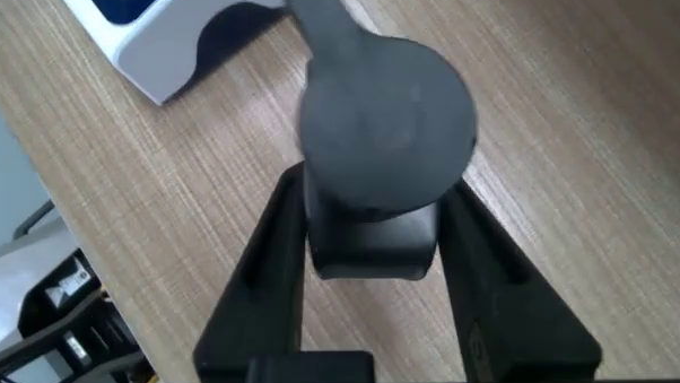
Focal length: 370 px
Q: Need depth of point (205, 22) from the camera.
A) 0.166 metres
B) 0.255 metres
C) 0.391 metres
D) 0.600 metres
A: A)
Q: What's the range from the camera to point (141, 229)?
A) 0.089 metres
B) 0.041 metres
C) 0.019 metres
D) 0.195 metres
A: D)
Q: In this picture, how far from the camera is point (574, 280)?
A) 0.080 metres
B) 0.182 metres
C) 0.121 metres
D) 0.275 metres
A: B)
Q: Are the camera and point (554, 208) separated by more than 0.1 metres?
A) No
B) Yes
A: B)
